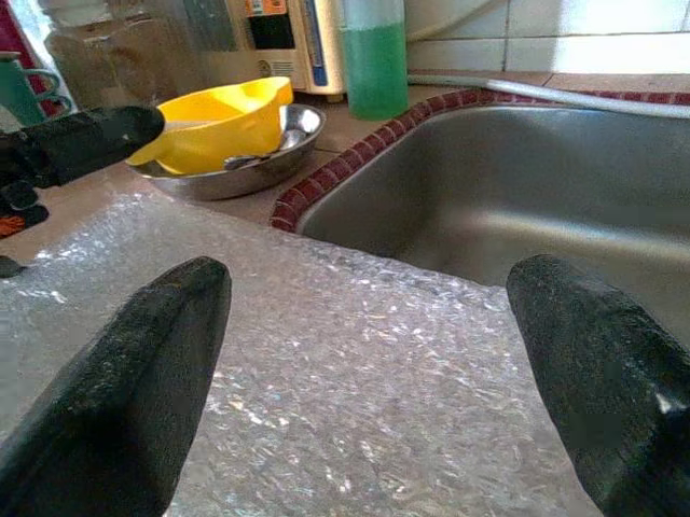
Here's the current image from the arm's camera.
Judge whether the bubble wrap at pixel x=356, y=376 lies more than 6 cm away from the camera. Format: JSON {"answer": true}
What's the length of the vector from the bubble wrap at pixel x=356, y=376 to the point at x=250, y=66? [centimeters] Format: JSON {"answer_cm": 41.7}
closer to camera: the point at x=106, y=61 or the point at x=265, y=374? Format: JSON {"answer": "point at x=265, y=374"}
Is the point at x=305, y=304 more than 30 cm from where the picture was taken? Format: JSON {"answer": false}
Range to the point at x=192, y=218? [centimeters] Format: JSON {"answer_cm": 26.6}
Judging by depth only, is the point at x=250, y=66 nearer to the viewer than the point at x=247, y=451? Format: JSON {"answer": false}
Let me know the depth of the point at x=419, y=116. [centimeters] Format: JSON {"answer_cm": 44.0}
